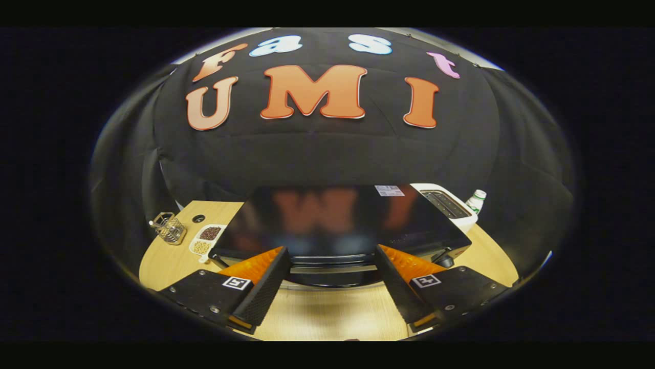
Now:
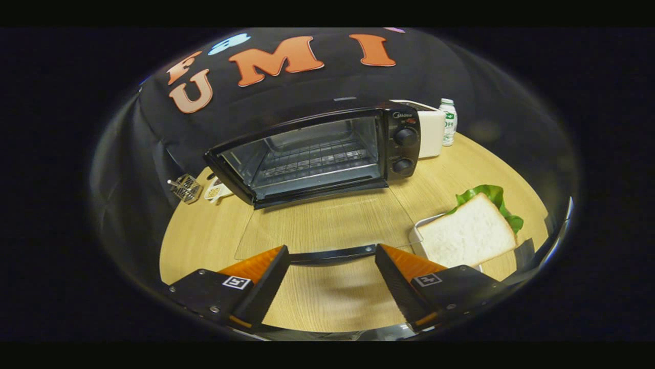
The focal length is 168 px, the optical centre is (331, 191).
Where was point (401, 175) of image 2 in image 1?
hidden
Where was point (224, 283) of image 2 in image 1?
on the gripper
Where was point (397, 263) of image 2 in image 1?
on the gripper
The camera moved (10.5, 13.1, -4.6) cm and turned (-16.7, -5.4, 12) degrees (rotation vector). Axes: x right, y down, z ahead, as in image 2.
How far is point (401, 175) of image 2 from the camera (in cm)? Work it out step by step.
Match in image 1: hidden, so can't triangulate
Estimated depth ~ 32.1 cm
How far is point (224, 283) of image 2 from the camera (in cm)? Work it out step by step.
Match in image 1: it moves with the camera, so can't triangulate
Estimated depth ~ 6.7 cm
